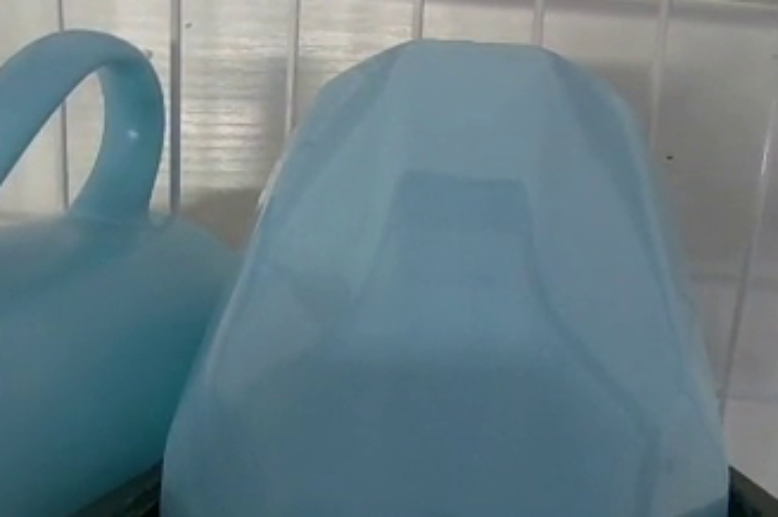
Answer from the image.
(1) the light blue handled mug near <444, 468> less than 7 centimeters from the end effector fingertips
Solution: yep
